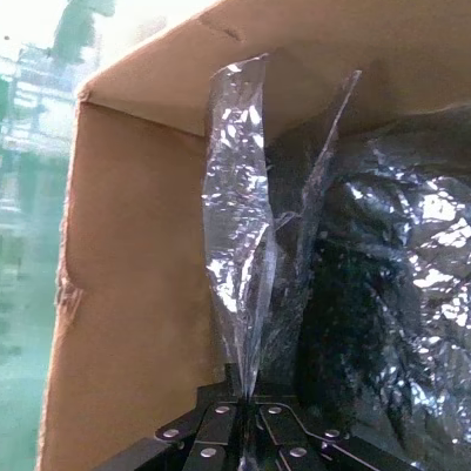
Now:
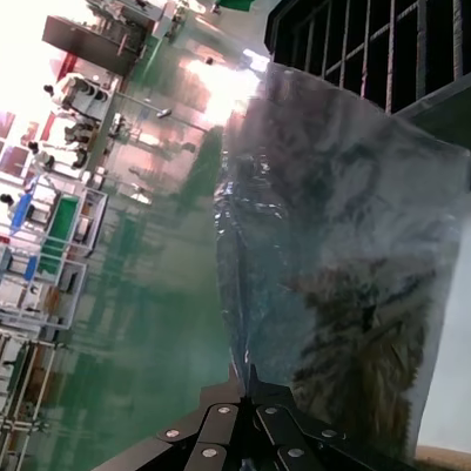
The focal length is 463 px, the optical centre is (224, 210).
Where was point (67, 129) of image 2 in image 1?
out of view
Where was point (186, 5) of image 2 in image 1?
out of view
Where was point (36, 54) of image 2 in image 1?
out of view
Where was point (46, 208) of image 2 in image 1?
out of view
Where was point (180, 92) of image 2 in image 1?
out of view
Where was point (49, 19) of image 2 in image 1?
out of view
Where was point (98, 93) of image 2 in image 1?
out of view
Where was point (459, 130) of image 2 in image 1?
out of view
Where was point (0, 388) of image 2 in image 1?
out of view
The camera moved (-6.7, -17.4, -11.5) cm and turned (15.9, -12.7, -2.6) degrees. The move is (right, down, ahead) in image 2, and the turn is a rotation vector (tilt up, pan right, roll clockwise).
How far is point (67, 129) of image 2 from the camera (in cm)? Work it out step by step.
Same point in image 1: out of view, so can't triangulate
Depth by eye ≈ 474.4 cm
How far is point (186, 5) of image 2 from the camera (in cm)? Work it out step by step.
Same point in image 1: out of view, so can't triangulate
Depth by eye ≈ 623.8 cm
